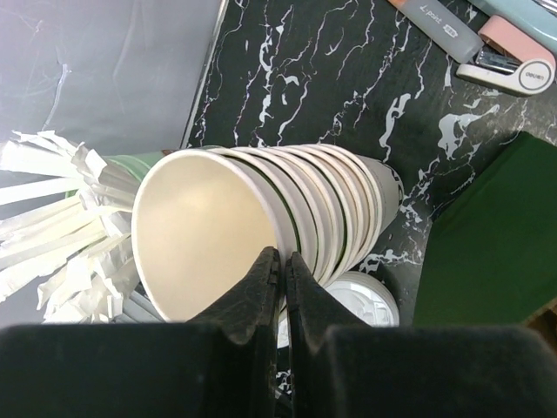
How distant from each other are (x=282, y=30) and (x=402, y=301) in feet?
0.976

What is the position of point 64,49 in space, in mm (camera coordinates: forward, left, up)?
(305, 171, 128)

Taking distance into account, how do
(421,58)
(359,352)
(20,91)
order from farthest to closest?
(421,58) → (20,91) → (359,352)

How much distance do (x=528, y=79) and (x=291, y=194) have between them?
0.238m

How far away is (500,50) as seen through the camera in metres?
0.291

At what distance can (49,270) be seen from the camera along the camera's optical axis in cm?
27.5

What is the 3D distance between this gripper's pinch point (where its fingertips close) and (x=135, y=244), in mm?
73

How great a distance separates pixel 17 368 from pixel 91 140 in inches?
15.23

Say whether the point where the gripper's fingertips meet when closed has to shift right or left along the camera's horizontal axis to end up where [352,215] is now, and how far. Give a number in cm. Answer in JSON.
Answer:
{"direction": "right", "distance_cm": 3.9}

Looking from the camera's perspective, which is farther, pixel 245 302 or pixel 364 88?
pixel 364 88

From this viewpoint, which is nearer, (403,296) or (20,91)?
(20,91)

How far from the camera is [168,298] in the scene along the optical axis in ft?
0.587

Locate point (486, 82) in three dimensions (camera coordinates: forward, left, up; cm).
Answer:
(29.4, -16.6, 10.1)

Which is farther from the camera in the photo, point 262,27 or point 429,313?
point 262,27

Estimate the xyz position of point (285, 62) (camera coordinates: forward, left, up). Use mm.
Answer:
(378, -8, 147)

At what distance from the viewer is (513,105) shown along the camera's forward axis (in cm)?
30.7

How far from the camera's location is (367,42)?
0.343 metres

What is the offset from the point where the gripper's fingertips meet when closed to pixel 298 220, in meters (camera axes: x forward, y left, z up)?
(0.003, -0.007, 0.014)

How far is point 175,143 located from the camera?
48.9cm

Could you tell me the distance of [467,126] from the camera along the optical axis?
0.324 m

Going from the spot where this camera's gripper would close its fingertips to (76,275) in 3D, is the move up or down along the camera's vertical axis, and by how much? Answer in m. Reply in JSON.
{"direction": "down", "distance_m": 0.023}

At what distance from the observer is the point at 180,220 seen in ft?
0.614

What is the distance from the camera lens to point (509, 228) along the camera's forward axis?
0.585ft

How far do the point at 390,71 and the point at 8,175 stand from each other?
34.1 centimetres

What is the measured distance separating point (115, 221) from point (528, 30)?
32.0 cm

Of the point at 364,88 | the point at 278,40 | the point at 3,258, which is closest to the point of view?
the point at 3,258

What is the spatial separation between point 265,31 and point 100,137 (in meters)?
0.196
